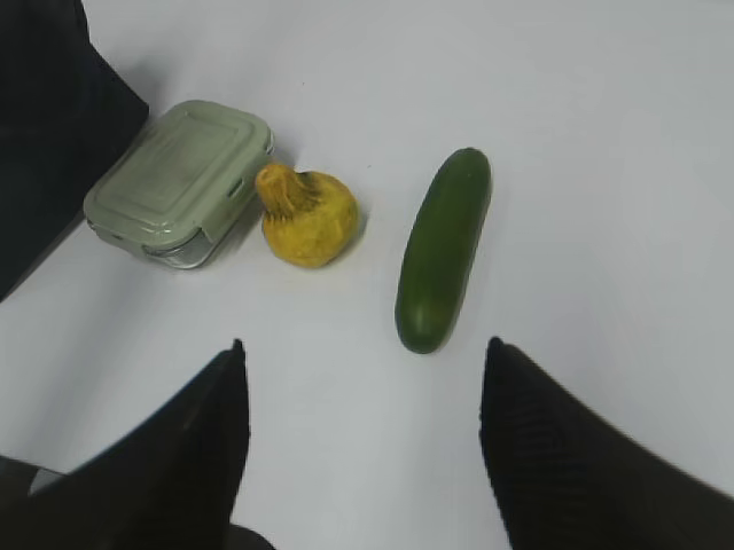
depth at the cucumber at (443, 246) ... 0.394 metres
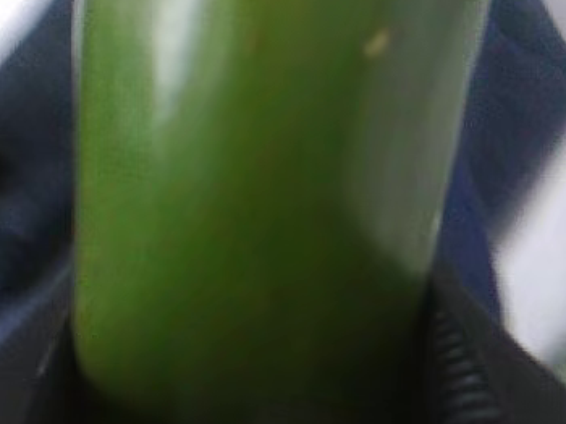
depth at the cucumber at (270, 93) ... 0.072 metres
